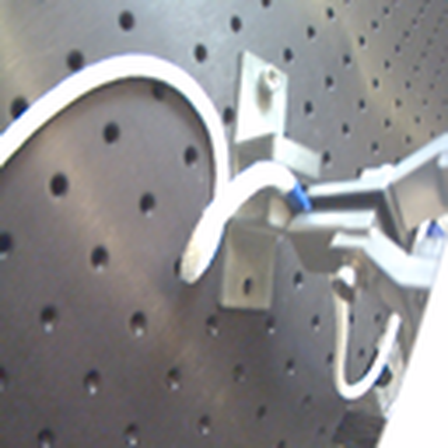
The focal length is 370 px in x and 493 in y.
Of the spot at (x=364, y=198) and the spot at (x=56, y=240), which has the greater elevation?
It's the spot at (x=364, y=198).
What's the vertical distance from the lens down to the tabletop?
The camera is at 13.1 cm.
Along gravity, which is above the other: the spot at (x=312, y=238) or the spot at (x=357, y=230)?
It's the spot at (x=357, y=230).
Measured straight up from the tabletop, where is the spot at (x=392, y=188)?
It's 7.3 cm up.
